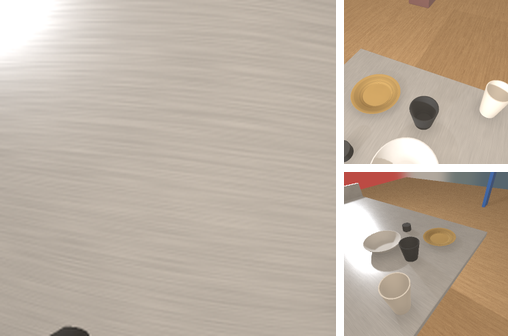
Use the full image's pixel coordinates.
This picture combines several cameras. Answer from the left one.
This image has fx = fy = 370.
### How far does the spot at <319, 308> lie from the point of view of this shot, in cm?
Around 15.4 cm

### How far does the spot at <131, 180> lie from the point of view of this shot, in cm?
Around 17.3 cm

### How far does the spot at <168, 282> lie from the point of view of this shot, in cm?
Around 17.2 cm

### How far does the spot at <133, 256> lie from the point of view of this shot, in cm?
Around 17.5 cm

### How far does the spot at <9, 57> lie from the point of view of this shot, in cm?
Around 18.7 cm

### How far does the spot at <107, 186> lie from the point of view of this shot, in cm?
Around 17.6 cm

